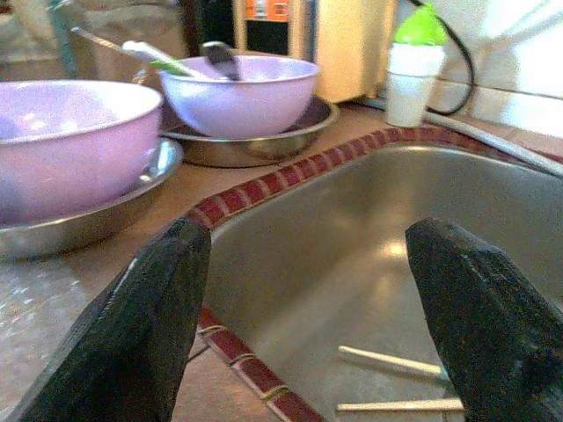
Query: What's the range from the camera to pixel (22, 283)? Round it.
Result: 0.17 meters
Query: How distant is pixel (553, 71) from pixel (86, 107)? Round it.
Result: 0.43 meters
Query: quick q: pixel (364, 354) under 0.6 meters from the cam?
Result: yes
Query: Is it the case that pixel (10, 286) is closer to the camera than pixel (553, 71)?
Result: yes
